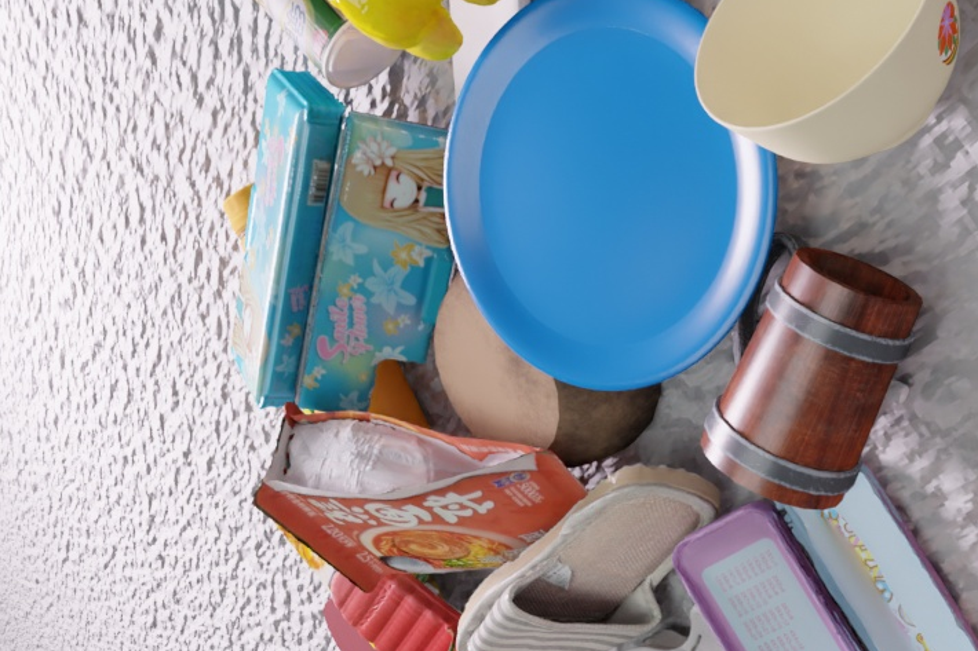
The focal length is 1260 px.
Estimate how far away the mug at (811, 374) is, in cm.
65.1
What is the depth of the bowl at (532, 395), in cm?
81.8
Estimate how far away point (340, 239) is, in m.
0.832
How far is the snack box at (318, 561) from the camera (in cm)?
105.4
